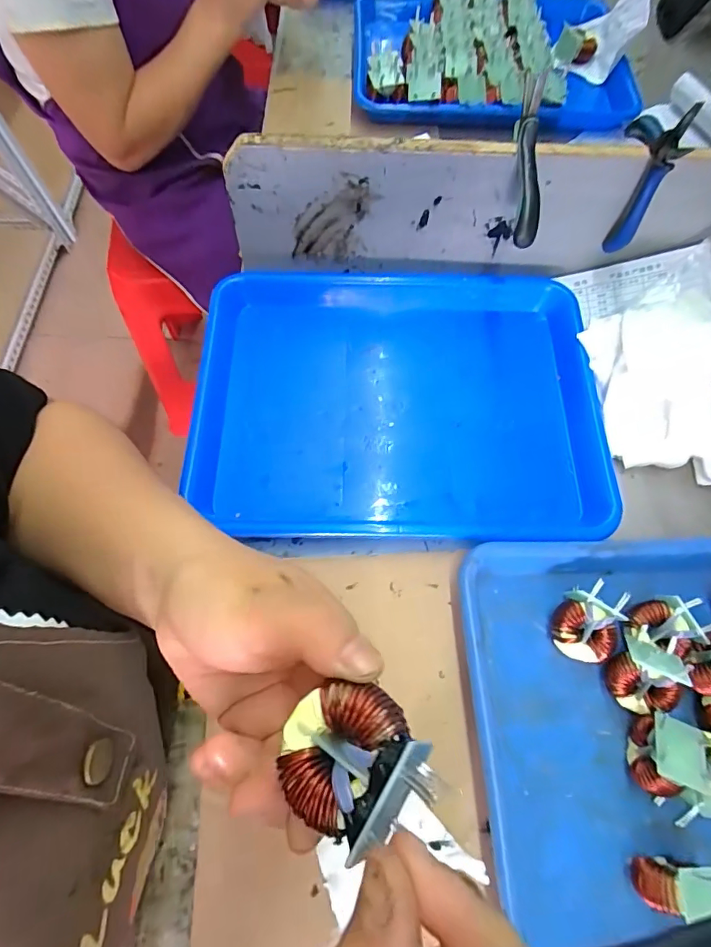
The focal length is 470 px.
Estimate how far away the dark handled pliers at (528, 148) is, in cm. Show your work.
Opposite edges: (531, 74), (521, 249)
Physical size across the line of sight ≈ 12.9 cm
Apparent size = √((531 - 521)² + (249 - 74)²) = 175 px
Distance = focal length × physical size / apparent size = 470 × 12.9 / 175 = 34.6 cm
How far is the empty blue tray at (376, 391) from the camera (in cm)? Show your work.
Opposite edges: (184, 452), (612, 458)
Physical size across the line of sight ≈ 36.9 cm
Apparent size = √((612 - 184)² + (458 - 452)²) = 428 px
Distance = focal length × physical size / apparent size = 470 × 36.9 / 428 = 40.5 cm
